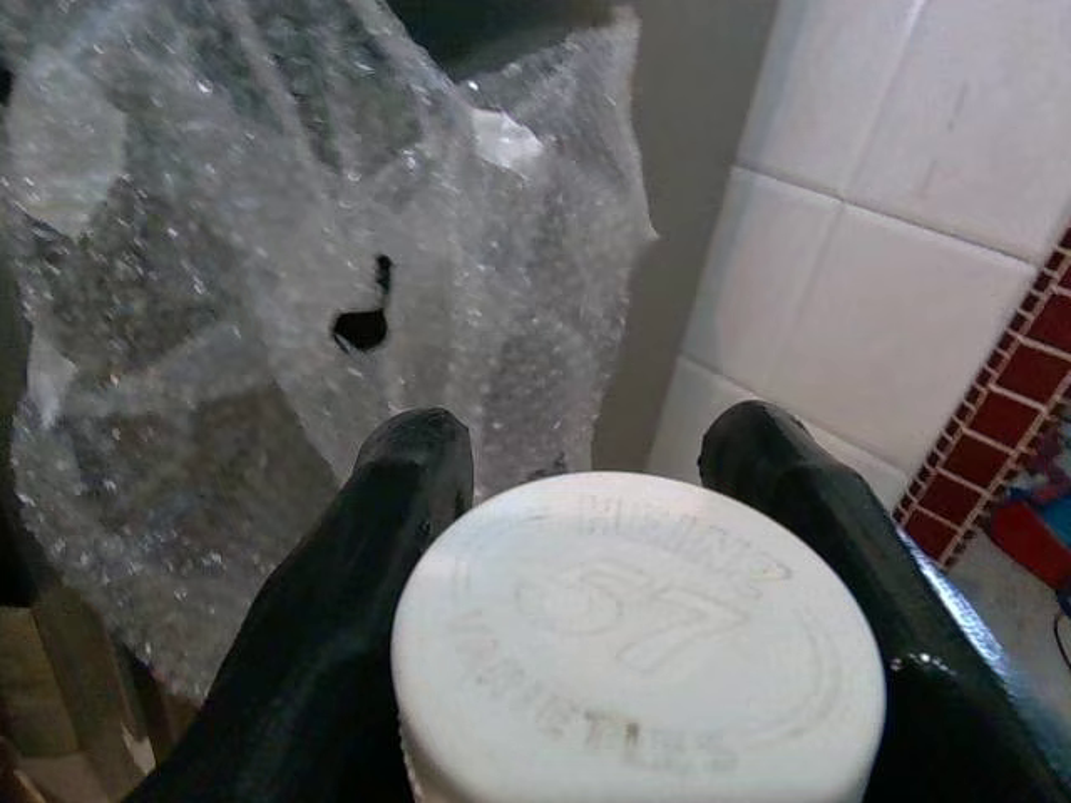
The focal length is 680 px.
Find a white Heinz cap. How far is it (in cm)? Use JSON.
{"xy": [614, 636], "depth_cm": 5.8}
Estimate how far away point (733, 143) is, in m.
0.673
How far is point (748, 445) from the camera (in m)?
0.090
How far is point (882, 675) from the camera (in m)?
0.056
